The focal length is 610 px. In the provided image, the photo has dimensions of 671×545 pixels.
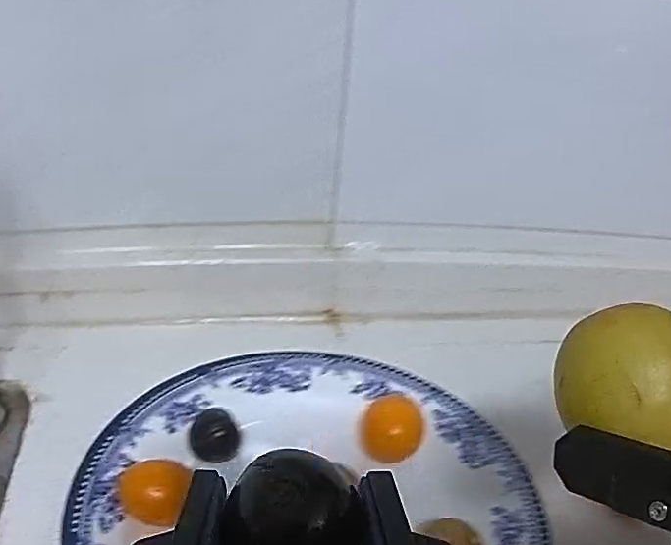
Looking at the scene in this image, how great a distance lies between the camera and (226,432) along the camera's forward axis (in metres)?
0.278

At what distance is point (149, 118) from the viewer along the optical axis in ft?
1.065

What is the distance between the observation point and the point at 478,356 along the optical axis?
1.254 feet

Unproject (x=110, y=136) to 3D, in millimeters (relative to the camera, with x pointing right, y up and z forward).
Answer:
(-128, 81, 326)

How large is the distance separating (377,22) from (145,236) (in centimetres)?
19.0

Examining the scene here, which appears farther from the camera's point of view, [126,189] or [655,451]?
[126,189]

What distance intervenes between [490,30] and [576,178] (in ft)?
0.400

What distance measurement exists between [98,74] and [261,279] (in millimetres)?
161

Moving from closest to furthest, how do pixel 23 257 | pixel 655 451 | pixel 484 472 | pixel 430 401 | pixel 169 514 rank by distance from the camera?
1. pixel 655 451
2. pixel 169 514
3. pixel 484 472
4. pixel 430 401
5. pixel 23 257

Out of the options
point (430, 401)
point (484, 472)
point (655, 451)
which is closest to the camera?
point (655, 451)

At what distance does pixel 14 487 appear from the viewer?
25.7 cm

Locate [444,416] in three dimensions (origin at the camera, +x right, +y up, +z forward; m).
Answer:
(0.059, -0.077, 0.315)

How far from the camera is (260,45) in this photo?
0.314 m

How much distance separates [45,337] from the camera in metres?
0.357

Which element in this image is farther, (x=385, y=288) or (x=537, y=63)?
(x=385, y=288)

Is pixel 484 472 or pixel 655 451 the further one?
pixel 484 472

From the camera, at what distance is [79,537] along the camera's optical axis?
224mm

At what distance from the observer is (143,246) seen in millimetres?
365

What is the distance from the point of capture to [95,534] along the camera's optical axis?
229 millimetres

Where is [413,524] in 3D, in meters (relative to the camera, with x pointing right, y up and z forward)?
(0.038, -0.116, 0.262)

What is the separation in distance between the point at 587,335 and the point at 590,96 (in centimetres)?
25.8

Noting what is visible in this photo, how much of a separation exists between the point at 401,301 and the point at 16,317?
0.846 ft

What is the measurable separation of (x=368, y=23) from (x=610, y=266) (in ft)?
0.813
